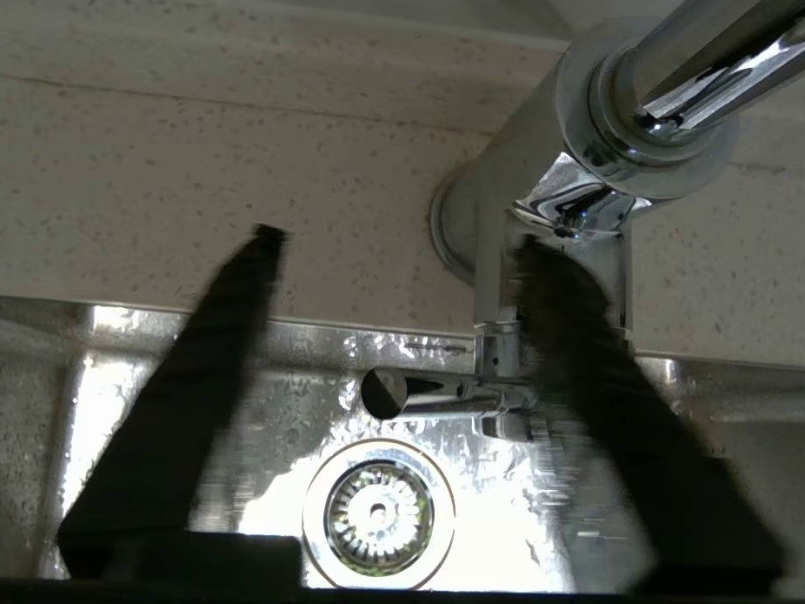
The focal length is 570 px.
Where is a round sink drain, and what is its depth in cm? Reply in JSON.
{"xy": [381, 511], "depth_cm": 44.2}
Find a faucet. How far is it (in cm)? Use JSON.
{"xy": [616, 139], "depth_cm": 13.0}
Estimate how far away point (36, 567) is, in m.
0.397
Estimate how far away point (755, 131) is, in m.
0.259
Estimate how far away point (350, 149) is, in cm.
25.2
